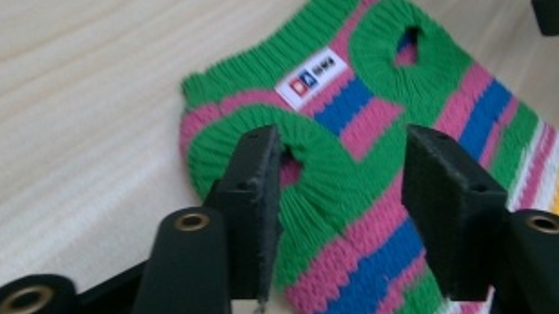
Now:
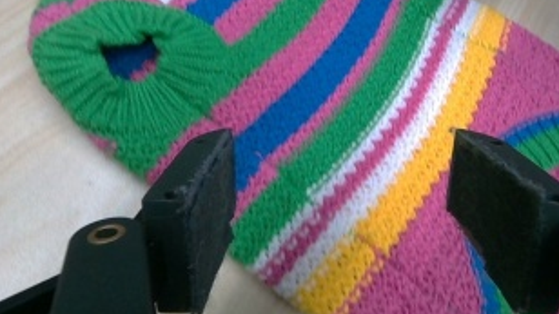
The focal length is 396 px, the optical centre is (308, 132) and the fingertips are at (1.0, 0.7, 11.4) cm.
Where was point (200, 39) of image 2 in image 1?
[332, 152]
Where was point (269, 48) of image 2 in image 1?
[391, 167]
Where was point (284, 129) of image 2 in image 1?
[408, 254]
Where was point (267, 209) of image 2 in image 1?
out of view
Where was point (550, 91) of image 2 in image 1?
out of view
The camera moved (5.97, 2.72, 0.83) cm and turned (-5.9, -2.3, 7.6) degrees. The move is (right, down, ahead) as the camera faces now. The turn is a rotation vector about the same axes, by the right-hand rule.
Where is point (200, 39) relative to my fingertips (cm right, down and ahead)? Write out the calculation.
Match in image 1: (332, 152)
Lens distortion: small
Without the rotation = (332, 152) rotated by (5.9, 2.3, -7.6) degrees = (348, 107)
Shift in x = 348 - 200 = 148 px
Pixels from centre = 348 - 308 = 40 px
Depth = (focal length * move right - pixels from centre * move ahead) / shift = (396 * 5.97 - 40 * 0.83) / 148 = (2364.12 - 33.2) / 148 = 2330.92 / 148 = 15.7 cm
Right of the camera = (x - centre x) * depth / focal length = (200 - 308) * 15.7 / 396 = -4.3 cm
Down from the camera = (y - centre y) * depth / focal length = (39 - 132) * 15.7 / 396 = -3.7 cm
Offset = (right, down, depth) - fingertips = (-4.3, -3.7, 15.7) - (1.0, 0.7, 11.4) = (-5.3, -4.4, 4.3) cm
Is that point where the fingertips would close? no
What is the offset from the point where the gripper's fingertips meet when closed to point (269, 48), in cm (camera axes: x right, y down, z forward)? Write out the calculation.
Match in image 1: (391, 167)
Lens distortion: small
Without the rotation = (391, 167) rotated by (5.9, 2.3, -7.6) degrees = (409, 114)
Shift in x = 409 - 269 = 140 px
Pixels from centre = 409 - 308 = 101 px
Depth = (focal length * move right - pixels from centre * move ahead) / shift = (396 * 5.97 - 101 * 0.83) / 140 = (2364.12 - 83.83) / 140 = 2280.29 / 140 = 16.3 cm
Right of the camera = (x - centre x) * depth / focal length = (269 - 308) * 16.3 / 396 = -1.6 cm
Down from the camera = (y - centre y) * depth / focal length = (48 - 132) * 16.3 / 396 = -3.5 cm
Offset = (right, down, depth) - fingertips = (-1.6, -3.5, 16.3) - (1.0, 0.7, 11.4) = (-2.6, -4.2, 4.9) cm
Is that point where the fingertips would close? no
